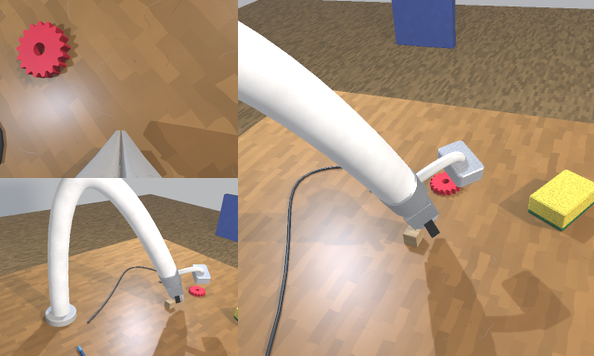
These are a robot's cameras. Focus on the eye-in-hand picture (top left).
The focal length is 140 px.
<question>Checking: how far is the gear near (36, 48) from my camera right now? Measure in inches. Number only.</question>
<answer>5.6</answer>
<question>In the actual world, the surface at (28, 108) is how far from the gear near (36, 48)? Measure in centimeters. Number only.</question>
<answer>6.6</answer>
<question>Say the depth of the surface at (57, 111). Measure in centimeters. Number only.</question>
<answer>14.5</answer>
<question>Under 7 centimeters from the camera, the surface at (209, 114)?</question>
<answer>no</answer>
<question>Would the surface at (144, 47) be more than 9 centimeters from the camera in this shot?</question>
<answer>yes</answer>
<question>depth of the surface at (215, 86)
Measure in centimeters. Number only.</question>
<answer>10.8</answer>
